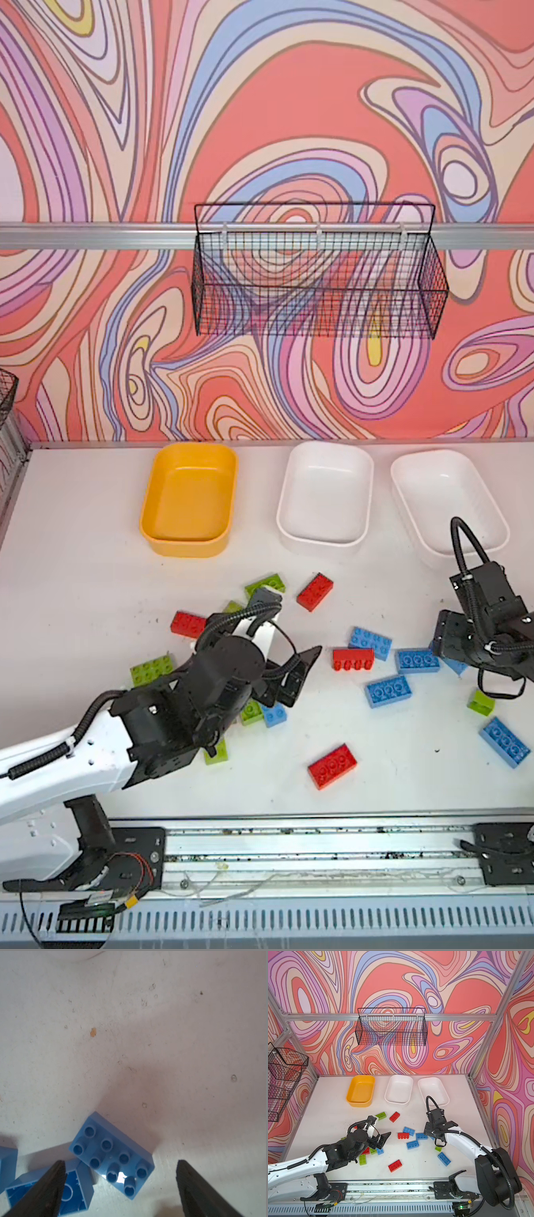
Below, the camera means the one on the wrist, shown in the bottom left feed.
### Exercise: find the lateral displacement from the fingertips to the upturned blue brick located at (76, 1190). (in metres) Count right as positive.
-0.034

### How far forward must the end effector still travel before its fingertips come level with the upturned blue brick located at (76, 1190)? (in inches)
0.4

